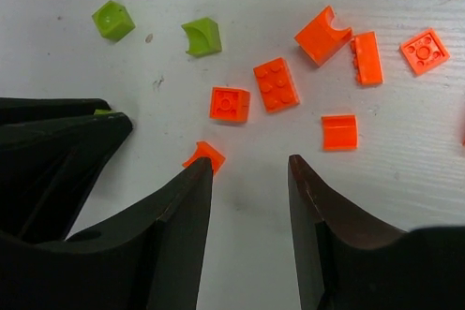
Question: Where should a robot be, right or left of the orange curved lego @ (x=320, y=40), to pull it away from the side edge of the picture it's nearest?
Answer: left

Question: To grab the orange brick @ (x=230, y=103) from the side while staying clear of the orange curved lego @ (x=320, y=40), approach from its right or left side, camera's view?
Answer: left

Question: Reading the photo left to right like a line of English text, do you come to the small orange lego @ (x=424, y=51) before or after the photo's centre?
Answer: after

Question: Reading the image line by line, starting at the top like a page of text, which of the small orange lego @ (x=424, y=51) or the orange brick @ (x=230, y=103) comes earlier?
Answer: the small orange lego

Question: Always grabbing the rightmost remaining item in view, which of the orange brick @ (x=230, y=103) or the small orange lego @ (x=424, y=51) gets picked second?
Answer: the orange brick

